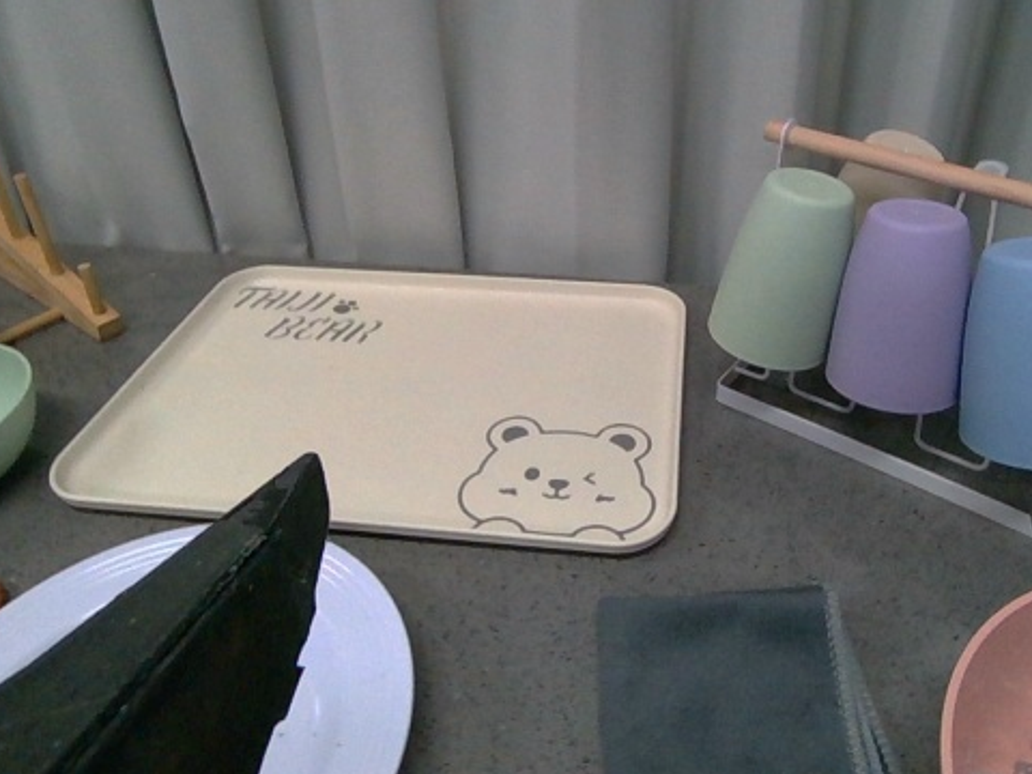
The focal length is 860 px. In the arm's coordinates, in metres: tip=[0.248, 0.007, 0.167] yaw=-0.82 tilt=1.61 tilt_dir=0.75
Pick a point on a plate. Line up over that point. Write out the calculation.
Plate: at (340, 736)
Where the gripper would land: below the picture
Offset right in the picture ≈ -0.121 m
Offset up in the picture ≈ 0.149 m
Picture right, in the arm's axes = (cos(yaw), sin(yaw)) = (cos(-0.82), sin(-0.82)) = (0.682, -0.731)
Picture up, in the arm's axes = (-sin(yaw), cos(yaw)) = (0.731, 0.682)
Move = offset right · picture right + offset up · picture up = -0.121 · (0.682, -0.731) + 0.149 · (0.731, 0.682) = (0.026, 0.190) m
Goal = tip + move = (0.248, 0.007) + (0.026, 0.190) = (0.274, 0.197) m
Distance to move = √(0.026² + 0.190²) = 0.192 m
Lined up before moving (within 0.02 m)? 0.192 ≥ 0.02, so no
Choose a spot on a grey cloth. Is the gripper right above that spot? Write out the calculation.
Grey cloth: at (732, 691)
Where the gripper would land: below the picture
Offset right in the picture ≈ 0.047 m
Offset up in the picture ≈ 0.174 m
Picture right, in the arm's axes = (cos(yaw), sin(yaw)) = (cos(-0.82), sin(-0.82)) = (0.682, -0.731)
Picture up, in the arm's axes = (-sin(yaw), cos(yaw)) = (0.731, 0.682)
Move = offset right · picture right + offset up · picture up = 0.047 · (0.682, -0.731) + 0.174 · (0.731, 0.682) = (0.159, 0.084) m
Goal = tip + move = (0.248, 0.007) + (0.159, 0.084) = (0.407, 0.091) m
Distance to move = √(0.159² + 0.084²) = 0.180 m
Lined up (within 0.02 m)? 0.180 ≥ 0.02, so no
